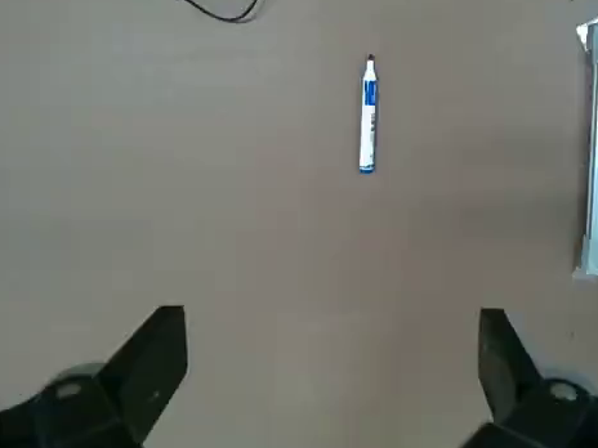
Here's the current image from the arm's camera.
Question: Give the lateral move that would center the gripper on the marker at (369, 79). [m]
Answer: Right 0.009 m

Question: Along the gripper's forward direction, how far do the fingertips have left to the marker at (369, 79), in m?
Answer: 0.436 m

Question: If I want the jaws centered on the marker at (369, 79) vertically in the wrist view, how far up or down do I go, in m?
Answer: Up 0.083 m

